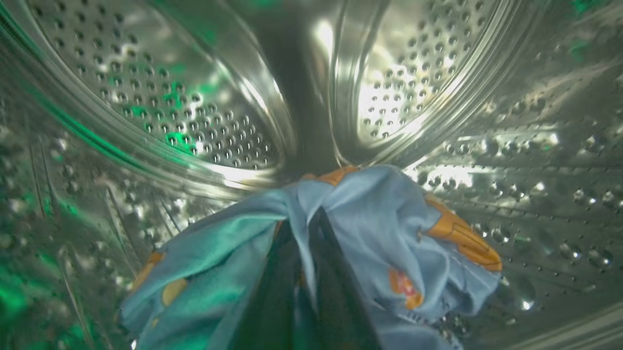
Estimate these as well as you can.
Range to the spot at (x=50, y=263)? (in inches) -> 6.8 inches
